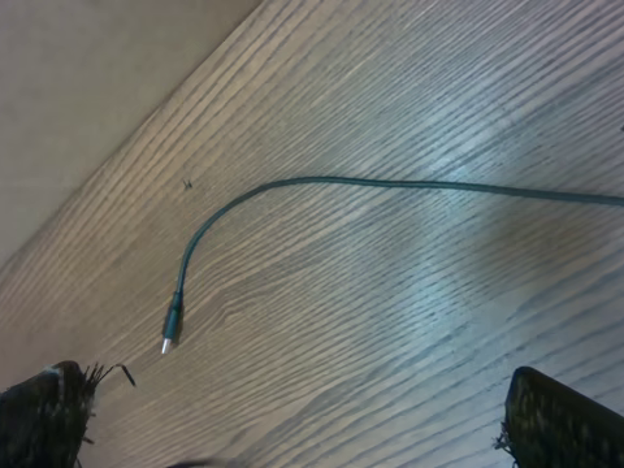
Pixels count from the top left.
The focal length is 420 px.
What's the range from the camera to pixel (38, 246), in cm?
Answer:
41.4
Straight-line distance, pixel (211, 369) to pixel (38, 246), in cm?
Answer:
22.7
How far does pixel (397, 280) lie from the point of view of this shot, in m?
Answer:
0.274
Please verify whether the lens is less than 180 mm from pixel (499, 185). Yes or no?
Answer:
No
